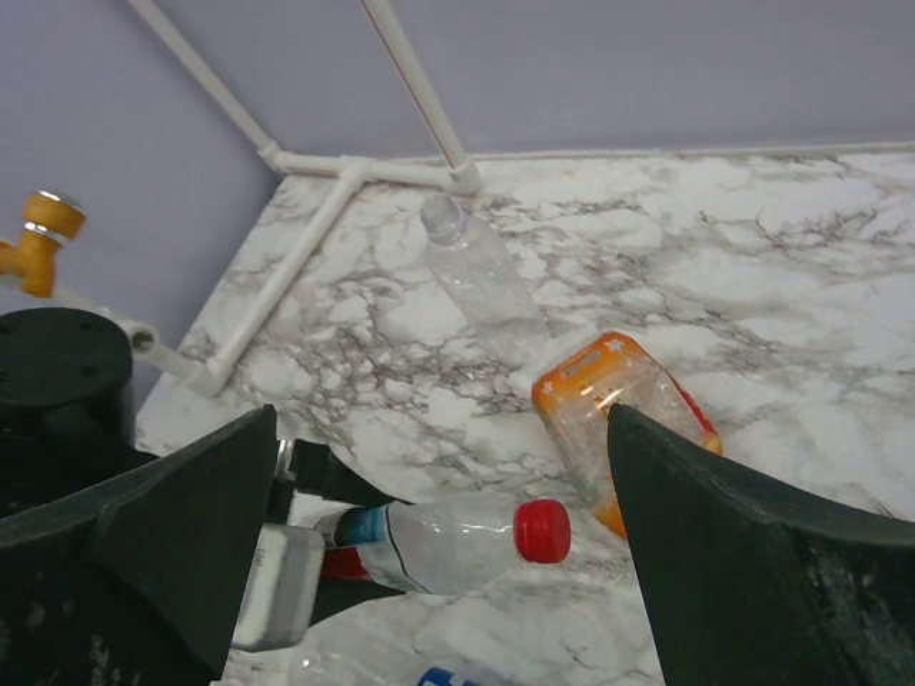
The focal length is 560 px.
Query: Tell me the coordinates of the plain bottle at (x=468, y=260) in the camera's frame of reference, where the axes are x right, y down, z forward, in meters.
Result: (0.005, -0.066, 0.432)
